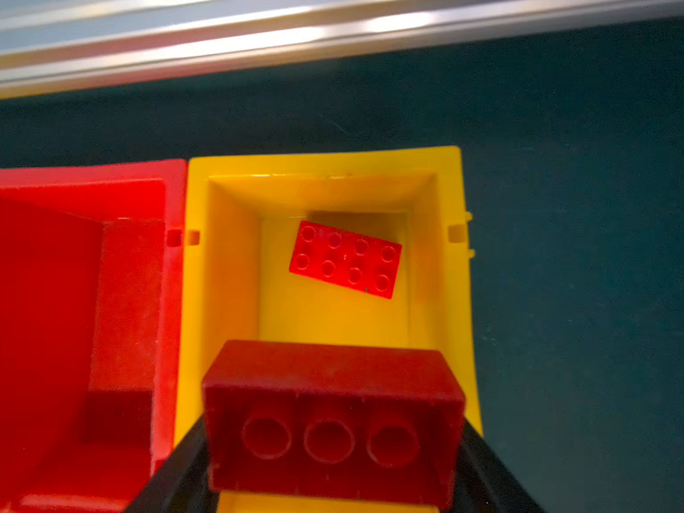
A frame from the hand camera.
Query: How far does the red brick at x=331, y=383 extend at its longest (inches)? Format: JSON
Result: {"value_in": 2.3}
Query: depth from camera for the red brick at x=331, y=383
Give it in inches. Format: JSON
Result: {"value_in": 2.6}
Query: Say the depth of the red bin at x=25, y=323. Give it in inches. Format: JSON
Result: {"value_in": 6.3}
